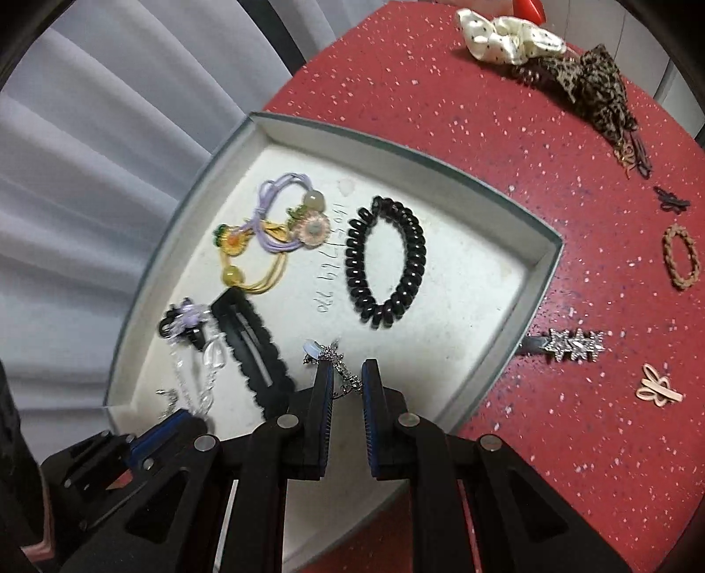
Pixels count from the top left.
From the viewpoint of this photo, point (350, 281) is 0.133 m away.
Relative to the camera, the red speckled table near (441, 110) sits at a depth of 0.147 m.
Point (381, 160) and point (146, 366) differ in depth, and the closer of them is point (381, 160).
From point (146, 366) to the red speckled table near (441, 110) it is 0.315 m.
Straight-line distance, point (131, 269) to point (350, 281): 0.383 m.
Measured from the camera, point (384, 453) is 0.067 m away.
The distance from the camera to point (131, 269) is 0.321 m.
